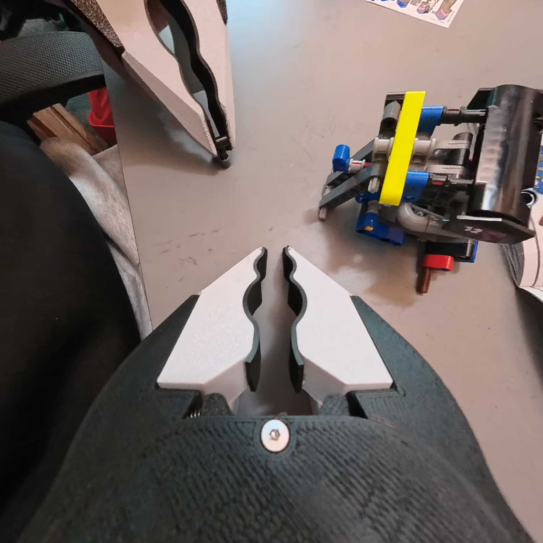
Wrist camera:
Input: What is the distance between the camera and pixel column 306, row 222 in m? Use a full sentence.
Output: The camera is separated from pixel column 306, row 222 by 0.162 m.
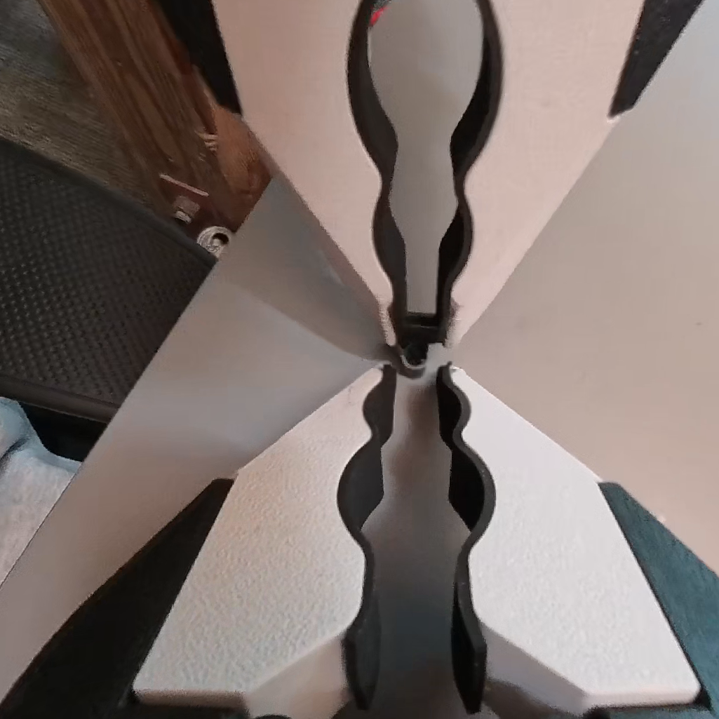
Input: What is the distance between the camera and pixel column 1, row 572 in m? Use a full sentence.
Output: The camera is separated from pixel column 1, row 572 by 0.221 m.
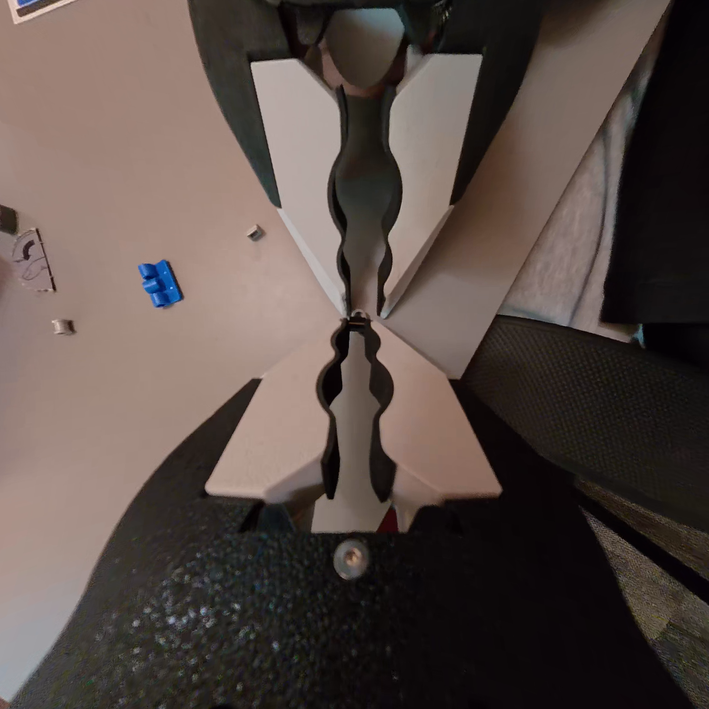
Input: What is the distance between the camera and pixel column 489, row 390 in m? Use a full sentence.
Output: The camera is separated from pixel column 489, row 390 by 0.200 m.
